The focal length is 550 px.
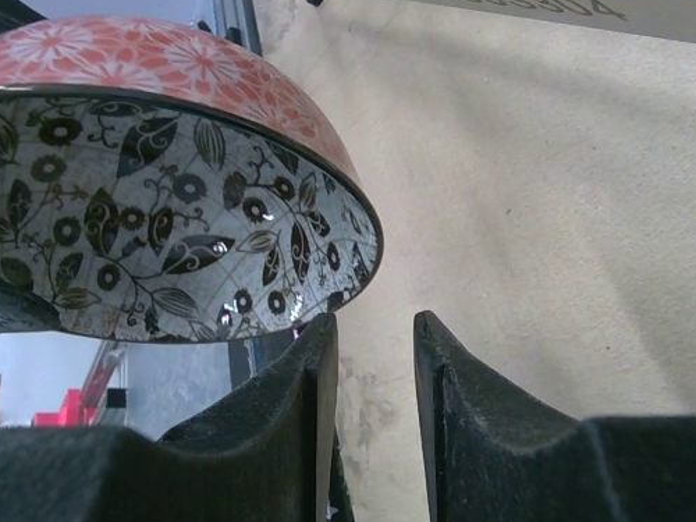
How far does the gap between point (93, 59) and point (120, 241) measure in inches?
3.78

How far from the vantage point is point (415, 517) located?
0.810 feet

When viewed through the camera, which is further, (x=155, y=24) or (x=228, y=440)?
(x=155, y=24)

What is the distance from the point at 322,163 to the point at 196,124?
70 millimetres

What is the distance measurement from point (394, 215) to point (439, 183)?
3.7cm

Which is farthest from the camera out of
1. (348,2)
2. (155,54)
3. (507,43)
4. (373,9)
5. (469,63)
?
(348,2)

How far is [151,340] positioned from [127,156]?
0.06 m

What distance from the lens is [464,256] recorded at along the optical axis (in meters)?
0.24

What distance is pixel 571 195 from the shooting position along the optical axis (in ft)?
0.64

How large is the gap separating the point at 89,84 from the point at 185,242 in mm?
102

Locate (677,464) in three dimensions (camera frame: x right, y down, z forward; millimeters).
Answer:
(20, 12, 32)

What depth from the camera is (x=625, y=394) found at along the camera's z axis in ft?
0.55

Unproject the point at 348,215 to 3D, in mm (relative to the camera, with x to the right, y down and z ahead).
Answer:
(0, -13, 151)

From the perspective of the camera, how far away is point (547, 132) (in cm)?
20.8

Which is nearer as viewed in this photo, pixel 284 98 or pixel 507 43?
pixel 284 98

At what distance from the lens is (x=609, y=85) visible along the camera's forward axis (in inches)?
7.35

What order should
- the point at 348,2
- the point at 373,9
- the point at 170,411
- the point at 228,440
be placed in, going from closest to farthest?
the point at 228,440 → the point at 373,9 → the point at 348,2 → the point at 170,411

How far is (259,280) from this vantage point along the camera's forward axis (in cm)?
18.7

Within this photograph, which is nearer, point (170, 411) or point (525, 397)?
point (525, 397)

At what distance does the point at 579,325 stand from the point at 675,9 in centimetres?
11.3

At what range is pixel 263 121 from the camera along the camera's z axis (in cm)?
10.1

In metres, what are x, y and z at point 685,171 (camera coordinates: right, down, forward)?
(0.103, -0.027, 0.160)

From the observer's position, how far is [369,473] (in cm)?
28.2
